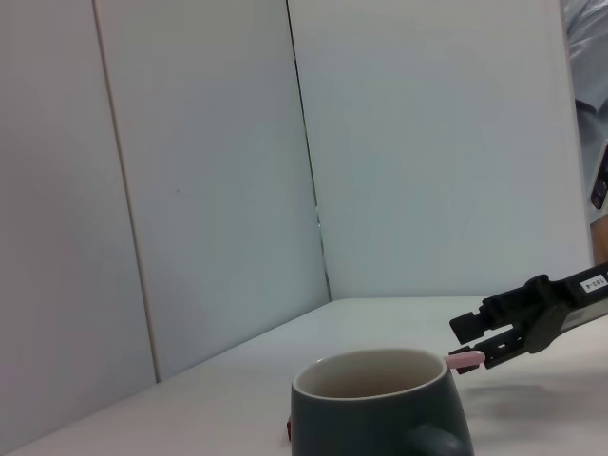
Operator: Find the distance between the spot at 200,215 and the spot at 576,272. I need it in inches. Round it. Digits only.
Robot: 19
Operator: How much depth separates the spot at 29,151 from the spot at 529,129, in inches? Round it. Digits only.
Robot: 8
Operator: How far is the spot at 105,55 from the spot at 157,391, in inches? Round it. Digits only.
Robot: 14
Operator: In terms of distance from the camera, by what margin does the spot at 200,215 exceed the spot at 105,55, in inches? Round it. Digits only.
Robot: 4
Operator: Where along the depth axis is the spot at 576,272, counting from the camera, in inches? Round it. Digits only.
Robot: 29
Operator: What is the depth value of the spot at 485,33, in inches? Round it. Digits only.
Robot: 30
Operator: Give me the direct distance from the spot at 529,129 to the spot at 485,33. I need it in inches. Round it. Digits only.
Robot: 5
